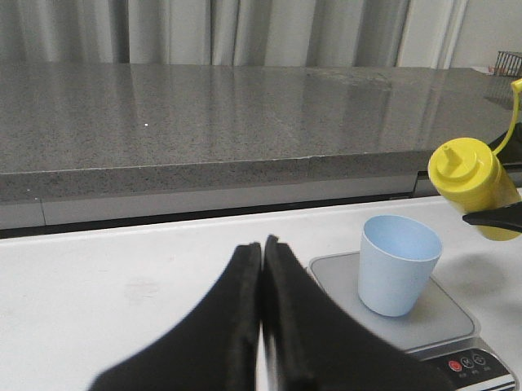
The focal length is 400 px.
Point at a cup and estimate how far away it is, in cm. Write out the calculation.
Pixel: (401, 248)
Opposite edges: (369, 308), (412, 219)
Size in pixels = √((412 - 369)² + (308 - 219)²) = 99 px
Real size ≈ 10.0 cm
Distance from the camera = focal length · real size / size in pixels = 400 · 10.0 / 99 = 40.4 cm
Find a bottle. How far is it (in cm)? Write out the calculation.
Pixel: (466, 173)
Opposite edges: (446, 143), (490, 208)
Size in pixels = √((490 - 446)² + (208 - 143)²) = 78 px
Real size ≈ 7.9 cm
Distance from the camera = focal length · real size / size in pixels = 400 · 7.9 / 78 = 40.5 cm
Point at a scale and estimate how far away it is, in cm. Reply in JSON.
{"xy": [437, 333], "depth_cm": 39.0}
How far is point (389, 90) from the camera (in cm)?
99.8
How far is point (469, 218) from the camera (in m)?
0.418
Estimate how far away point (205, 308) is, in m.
0.081
